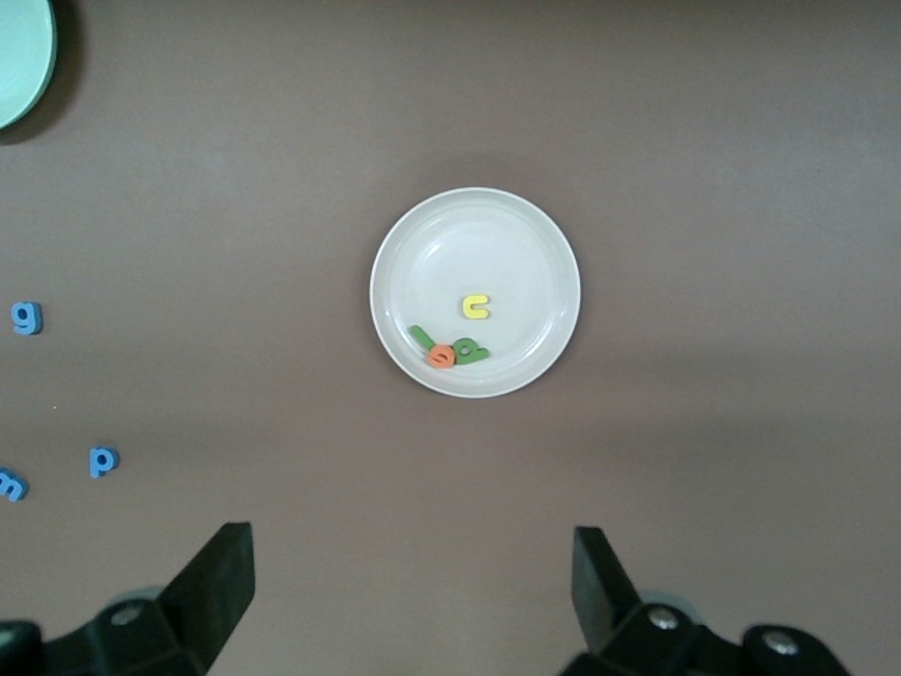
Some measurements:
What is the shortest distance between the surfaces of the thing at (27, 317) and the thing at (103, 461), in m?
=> 0.130
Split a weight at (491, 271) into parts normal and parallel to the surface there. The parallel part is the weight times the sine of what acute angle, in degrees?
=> 1
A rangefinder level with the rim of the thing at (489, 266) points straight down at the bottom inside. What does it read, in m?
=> 0.021
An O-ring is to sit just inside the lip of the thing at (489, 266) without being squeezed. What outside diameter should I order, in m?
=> 0.188
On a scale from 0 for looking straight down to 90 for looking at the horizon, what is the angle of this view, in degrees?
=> 10
